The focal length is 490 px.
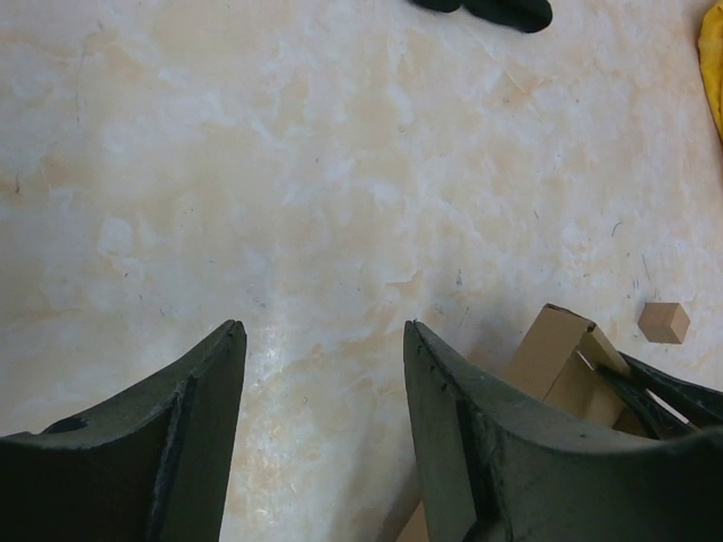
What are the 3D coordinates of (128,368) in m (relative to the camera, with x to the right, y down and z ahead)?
(-0.098, 0.041, 0.198)

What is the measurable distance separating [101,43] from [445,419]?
20.5 cm

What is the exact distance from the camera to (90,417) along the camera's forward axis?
0.08 metres

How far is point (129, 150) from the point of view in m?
0.20

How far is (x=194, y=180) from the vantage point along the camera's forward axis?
21.8 centimetres

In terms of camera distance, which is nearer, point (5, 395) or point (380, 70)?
point (5, 395)

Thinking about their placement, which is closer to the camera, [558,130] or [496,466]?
[496,466]

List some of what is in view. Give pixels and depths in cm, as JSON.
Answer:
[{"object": "tiny brown cube", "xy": [664, 322], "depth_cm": 41.3}]

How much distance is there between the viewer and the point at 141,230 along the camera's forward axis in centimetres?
20.4

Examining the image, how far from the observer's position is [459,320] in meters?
0.31

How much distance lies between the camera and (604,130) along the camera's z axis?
416 millimetres

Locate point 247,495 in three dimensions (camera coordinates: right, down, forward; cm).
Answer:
(-5.4, 10.6, 22.5)

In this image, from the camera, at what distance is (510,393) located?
3.70 inches

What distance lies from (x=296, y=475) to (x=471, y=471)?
0.18 metres

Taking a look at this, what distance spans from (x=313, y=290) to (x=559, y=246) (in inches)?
8.33

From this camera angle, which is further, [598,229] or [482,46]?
[598,229]

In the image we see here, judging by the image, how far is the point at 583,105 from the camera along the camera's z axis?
0.40m

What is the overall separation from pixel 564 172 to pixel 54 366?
1.169ft
